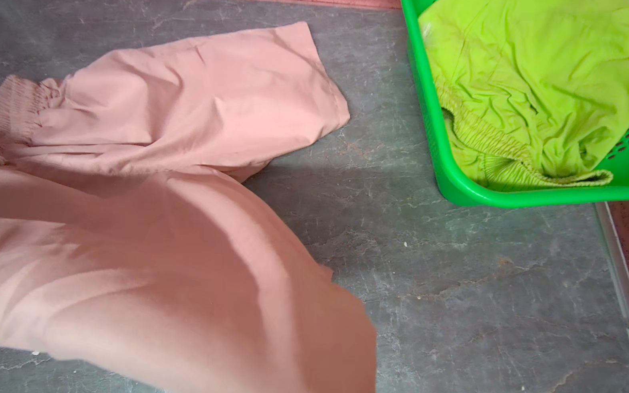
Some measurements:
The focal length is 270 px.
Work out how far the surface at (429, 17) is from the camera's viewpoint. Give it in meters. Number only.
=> 0.410
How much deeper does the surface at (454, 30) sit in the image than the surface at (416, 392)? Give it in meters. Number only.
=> 0.123
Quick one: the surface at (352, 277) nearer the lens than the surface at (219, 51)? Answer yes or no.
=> Yes.
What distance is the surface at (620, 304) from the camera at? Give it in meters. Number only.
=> 0.325
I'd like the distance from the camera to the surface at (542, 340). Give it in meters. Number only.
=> 0.311
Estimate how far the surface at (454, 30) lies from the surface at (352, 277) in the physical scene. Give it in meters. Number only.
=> 0.386
